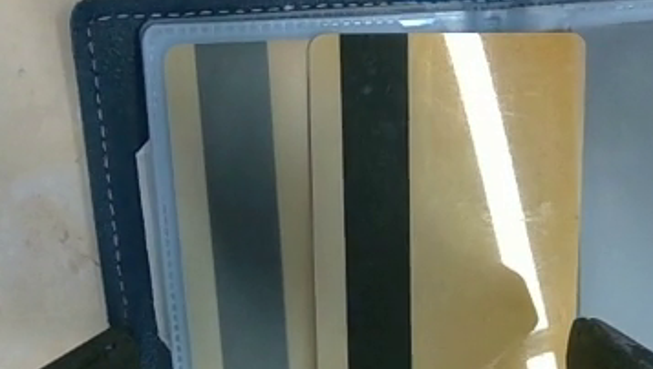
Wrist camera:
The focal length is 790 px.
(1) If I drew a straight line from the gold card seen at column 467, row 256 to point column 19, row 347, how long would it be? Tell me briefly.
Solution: About 0.089 m.
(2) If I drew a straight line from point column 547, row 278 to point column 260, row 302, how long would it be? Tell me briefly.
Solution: About 0.058 m.
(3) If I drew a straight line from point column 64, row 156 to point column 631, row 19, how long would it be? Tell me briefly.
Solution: About 0.118 m.
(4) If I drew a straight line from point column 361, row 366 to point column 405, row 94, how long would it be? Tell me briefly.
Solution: About 0.054 m.
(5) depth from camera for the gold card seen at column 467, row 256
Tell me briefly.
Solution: The gold card seen at column 467, row 256 sits about 0.155 m away.
